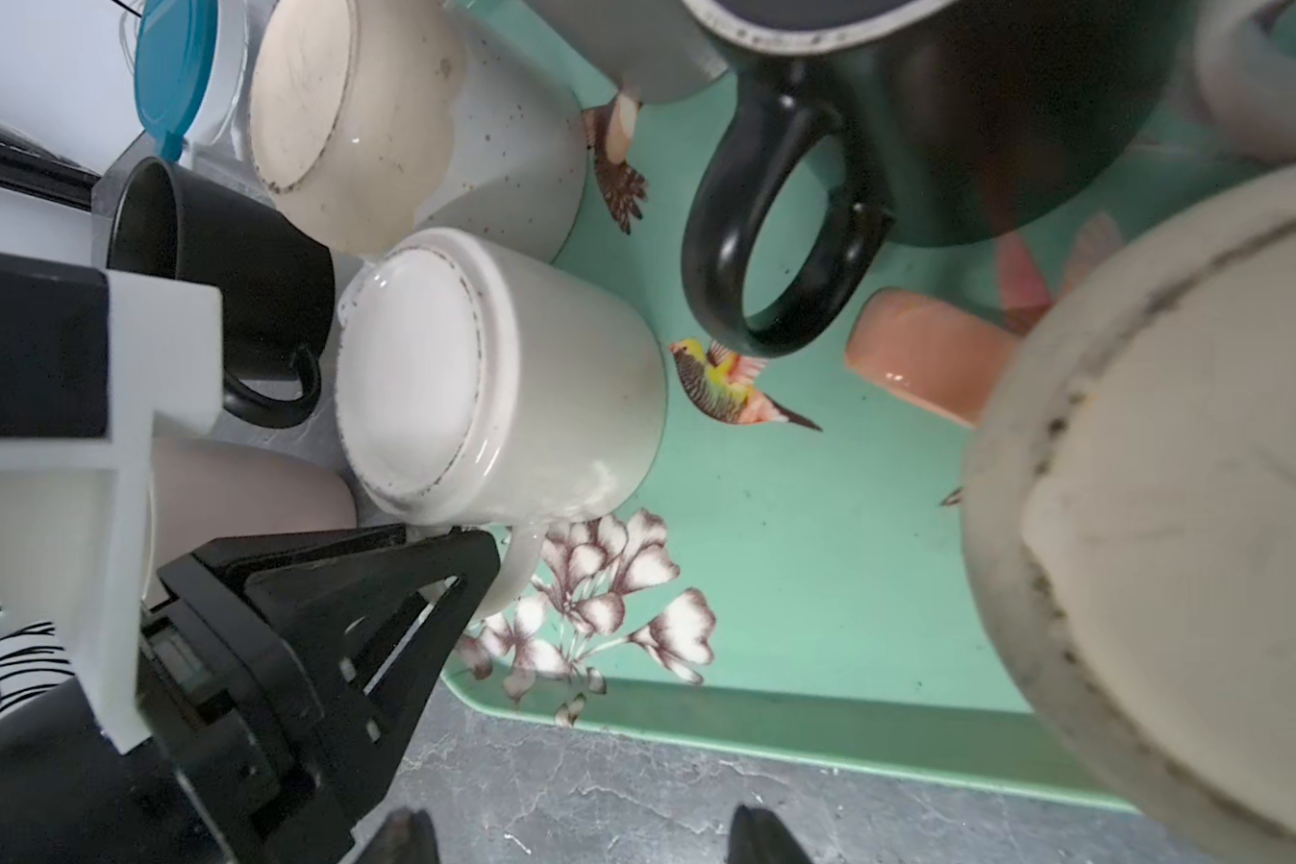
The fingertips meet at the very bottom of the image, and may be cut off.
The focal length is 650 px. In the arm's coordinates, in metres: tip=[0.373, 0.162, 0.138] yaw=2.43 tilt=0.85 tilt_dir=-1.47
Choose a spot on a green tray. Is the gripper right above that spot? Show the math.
Green tray: pixel (854, 671)
Going straight down, the gripper lands at: (839, 682)
Offset right in the picture ≈ 0.004 m
Offset up in the picture ≈ 0.003 m
Picture right, in the arm's axes = (cos(yaw), sin(yaw)) = (cos(2.43), sin(2.43)) = (-0.757, 0.653)
Picture up, in the arm's axes = (-sin(yaw), cos(yaw)) = (-0.653, -0.757)
Move = offset right · picture right + offset up · picture up = 0.004 · (-0.757, 0.653) + 0.003 · (-0.653, -0.757) = (-0.005, 0.000) m
New position = tip + move = (0.373, 0.162) + (-0.005, 0.000) = (0.368, 0.162) m
Length of the move = √((-0.005)² + 0.000²) = 0.005 m
Lined up (within 0.02 m)? 0.005 < 0.02, so yes
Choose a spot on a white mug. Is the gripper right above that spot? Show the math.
White mug: pixel (501, 370)
Going straight down, the gripper lands at: (839, 682)
Offset right in the picture ≈ -0.061 m
Offset up in the picture ≈ 0.081 m
Picture right, in the arm's axes = (cos(yaw), sin(yaw)) = (cos(2.43), sin(2.43)) = (-0.757, 0.653)
Picture up, in the arm's axes = (-sin(yaw), cos(yaw)) = (-0.653, -0.757)
Move = offset right · picture right + offset up · picture up = -0.061 · (-0.757, 0.653) + 0.081 · (-0.653, -0.757) = (-0.007, -0.101) m
New position = tip + move = (0.373, 0.162) + (-0.007, -0.101) = (0.366, 0.061) m
Length of the move = √((-0.007)² + (-0.101)²) = 0.101 m
Lined up (within 0.02 m)? 0.101 ≥ 0.02, so no
